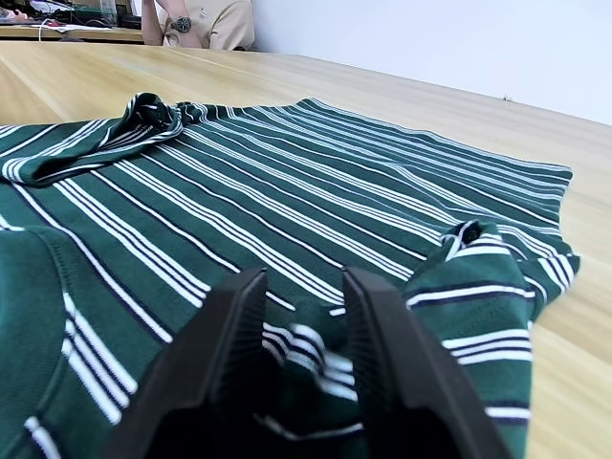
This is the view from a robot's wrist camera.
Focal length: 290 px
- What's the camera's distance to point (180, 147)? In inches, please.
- Approximately 9.6in.
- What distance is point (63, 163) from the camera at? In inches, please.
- Approximately 7.7in.
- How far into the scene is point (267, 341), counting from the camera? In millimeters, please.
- Approximately 104mm.
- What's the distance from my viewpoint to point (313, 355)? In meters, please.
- Approximately 0.100m.
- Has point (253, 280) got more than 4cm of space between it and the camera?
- Yes.
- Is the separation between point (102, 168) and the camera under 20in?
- Yes.
